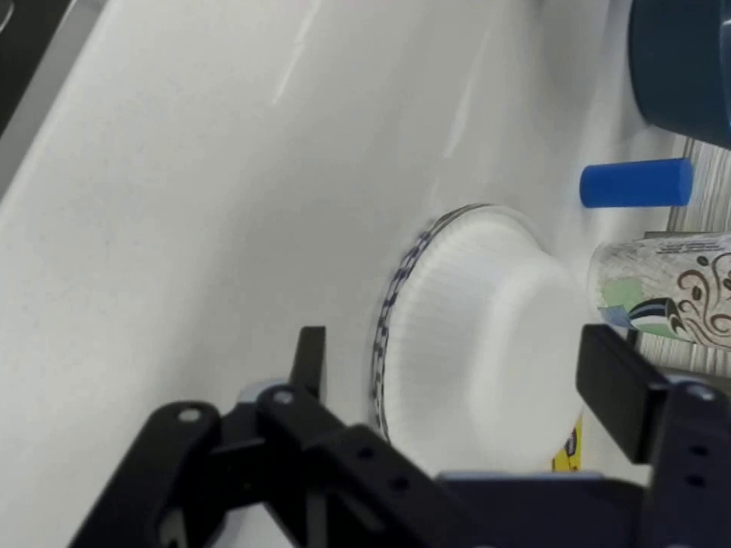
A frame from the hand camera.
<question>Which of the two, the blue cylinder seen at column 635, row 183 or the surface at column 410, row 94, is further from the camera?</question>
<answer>blue cylinder seen at column 635, row 183</answer>
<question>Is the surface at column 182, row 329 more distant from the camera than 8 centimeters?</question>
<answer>Yes</answer>
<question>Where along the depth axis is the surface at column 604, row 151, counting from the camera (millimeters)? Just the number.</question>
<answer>417</answer>
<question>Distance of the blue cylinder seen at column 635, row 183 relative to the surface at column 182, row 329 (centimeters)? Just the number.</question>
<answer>30.0</answer>
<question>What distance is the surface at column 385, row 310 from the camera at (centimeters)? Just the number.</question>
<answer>24.8</answer>
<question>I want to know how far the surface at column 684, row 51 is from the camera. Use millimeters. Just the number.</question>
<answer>395</answer>
